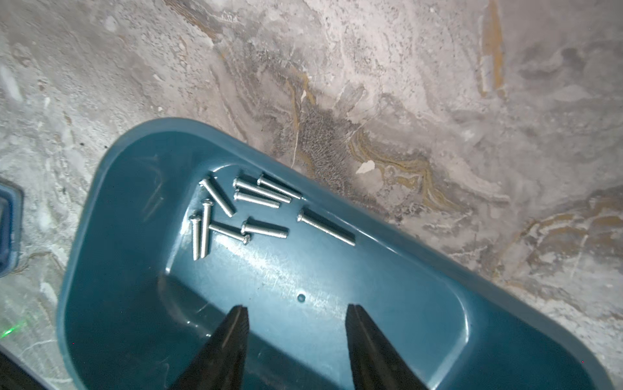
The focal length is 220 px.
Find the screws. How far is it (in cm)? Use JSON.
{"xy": [266, 230], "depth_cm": 16.0}
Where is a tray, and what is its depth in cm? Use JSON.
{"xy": [118, 304], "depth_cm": 14.6}
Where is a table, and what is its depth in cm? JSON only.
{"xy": [438, 84], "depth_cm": 13.5}
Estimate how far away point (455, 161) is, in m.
0.139
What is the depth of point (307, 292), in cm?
16.3
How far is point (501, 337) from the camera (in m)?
0.125
